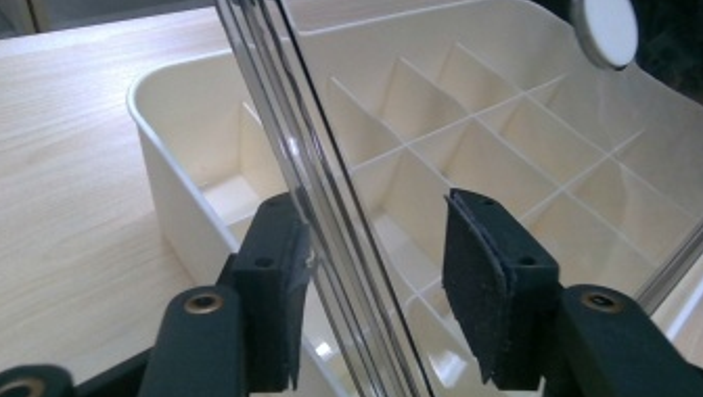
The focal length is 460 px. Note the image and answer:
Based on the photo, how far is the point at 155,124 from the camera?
19.1cm

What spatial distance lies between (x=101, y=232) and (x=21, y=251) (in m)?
0.03

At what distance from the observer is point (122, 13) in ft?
4.64

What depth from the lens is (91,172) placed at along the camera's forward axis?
0.755ft

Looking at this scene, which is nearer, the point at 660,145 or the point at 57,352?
the point at 57,352

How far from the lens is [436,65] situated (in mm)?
324

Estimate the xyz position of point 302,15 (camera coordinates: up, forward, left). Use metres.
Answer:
(0.160, 0.394, 0.043)

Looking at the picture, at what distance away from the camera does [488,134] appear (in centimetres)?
26.2

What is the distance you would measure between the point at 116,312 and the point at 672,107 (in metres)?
0.33

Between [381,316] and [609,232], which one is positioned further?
[609,232]

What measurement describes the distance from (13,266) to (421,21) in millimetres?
252

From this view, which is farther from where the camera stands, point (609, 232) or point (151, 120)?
point (609, 232)

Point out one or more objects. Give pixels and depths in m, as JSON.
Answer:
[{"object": "box", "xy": [183, 199], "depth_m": 0.160}, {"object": "lid", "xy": [308, 157], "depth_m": 0.080}]

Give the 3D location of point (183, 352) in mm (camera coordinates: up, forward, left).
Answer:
(-20, 59, 22)

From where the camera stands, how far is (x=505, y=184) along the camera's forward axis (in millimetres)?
262

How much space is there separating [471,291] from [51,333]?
6.77 inches

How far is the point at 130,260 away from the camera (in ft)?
0.67

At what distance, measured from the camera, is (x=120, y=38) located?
308 mm
